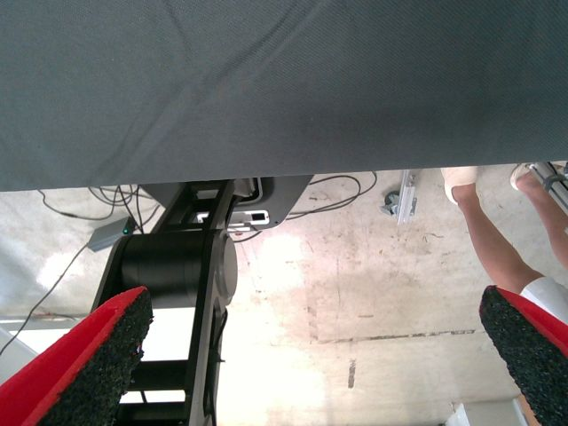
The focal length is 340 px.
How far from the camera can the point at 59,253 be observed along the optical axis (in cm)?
176.9

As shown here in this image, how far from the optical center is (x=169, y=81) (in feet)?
0.56

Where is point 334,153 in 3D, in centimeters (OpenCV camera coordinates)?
(2.8, -3.9, 20.3)

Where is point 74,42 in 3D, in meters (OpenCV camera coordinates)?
(-0.099, -0.083, 0.158)

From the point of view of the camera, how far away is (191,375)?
40.6 cm

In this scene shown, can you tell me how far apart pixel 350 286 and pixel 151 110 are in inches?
76.64

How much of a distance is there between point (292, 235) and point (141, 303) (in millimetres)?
1597

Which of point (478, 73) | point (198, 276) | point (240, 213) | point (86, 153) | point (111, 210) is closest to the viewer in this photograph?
point (478, 73)

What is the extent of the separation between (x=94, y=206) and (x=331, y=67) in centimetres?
161.7

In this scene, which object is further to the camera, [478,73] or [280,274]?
[280,274]

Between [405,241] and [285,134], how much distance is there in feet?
5.42

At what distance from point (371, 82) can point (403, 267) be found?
184.9 centimetres

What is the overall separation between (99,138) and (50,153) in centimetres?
3.5

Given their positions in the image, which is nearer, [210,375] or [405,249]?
[210,375]

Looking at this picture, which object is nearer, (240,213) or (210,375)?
(210,375)

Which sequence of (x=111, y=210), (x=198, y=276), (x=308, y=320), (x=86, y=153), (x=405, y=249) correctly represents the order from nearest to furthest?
(x=86, y=153) → (x=198, y=276) → (x=111, y=210) → (x=405, y=249) → (x=308, y=320)

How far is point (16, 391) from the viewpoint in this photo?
0.06 m

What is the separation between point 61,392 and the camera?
0.06 meters

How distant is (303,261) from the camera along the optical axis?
1.84 m

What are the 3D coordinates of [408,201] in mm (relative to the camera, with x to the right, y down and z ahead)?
(471, -71, 1320)

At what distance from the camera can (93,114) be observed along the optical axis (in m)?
0.18

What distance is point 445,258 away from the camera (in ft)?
6.02

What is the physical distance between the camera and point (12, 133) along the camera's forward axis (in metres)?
0.19
